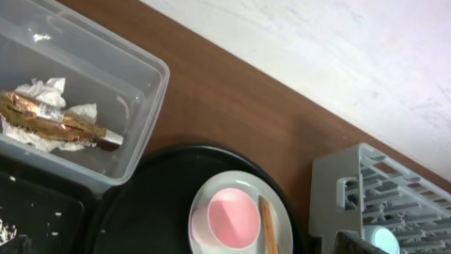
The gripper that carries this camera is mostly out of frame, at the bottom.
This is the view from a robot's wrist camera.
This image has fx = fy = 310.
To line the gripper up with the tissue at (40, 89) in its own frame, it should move 0.18 m left and 0.04 m down.
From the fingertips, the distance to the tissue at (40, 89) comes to 0.36 m.
